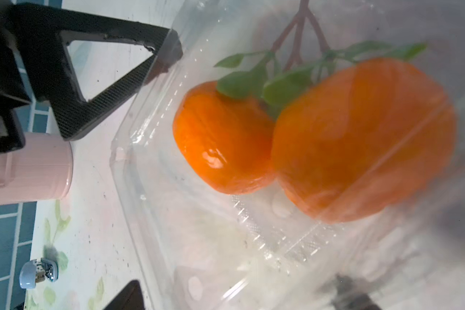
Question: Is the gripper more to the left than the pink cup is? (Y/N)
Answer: N

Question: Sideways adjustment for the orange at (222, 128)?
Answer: The TCP must translate sideways to align with the orange at (222, 128), by 0.6 cm to the left.

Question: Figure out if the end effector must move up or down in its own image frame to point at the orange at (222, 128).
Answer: To face the orange at (222, 128) head-on, the arm should shift in its camera frame up.

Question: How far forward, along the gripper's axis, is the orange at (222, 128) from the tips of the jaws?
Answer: The approach depth from the fingertips to the orange at (222, 128) is about 4.8 cm.

